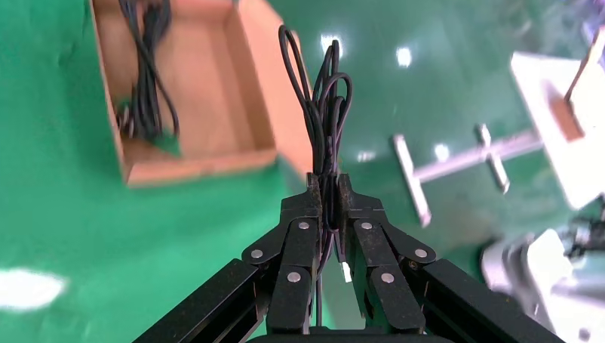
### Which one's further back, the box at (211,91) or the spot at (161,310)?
The box at (211,91) is further away.

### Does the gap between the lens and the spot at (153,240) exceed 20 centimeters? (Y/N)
Y

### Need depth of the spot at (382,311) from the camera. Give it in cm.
The camera is 7.8 centimeters from the spot at (382,311).

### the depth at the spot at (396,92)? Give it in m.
Estimated at 0.717 meters.

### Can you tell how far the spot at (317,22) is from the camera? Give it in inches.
The camera is 25.7 inches from the spot at (317,22).

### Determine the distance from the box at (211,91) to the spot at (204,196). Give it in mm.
Estimated: 158 millimeters.

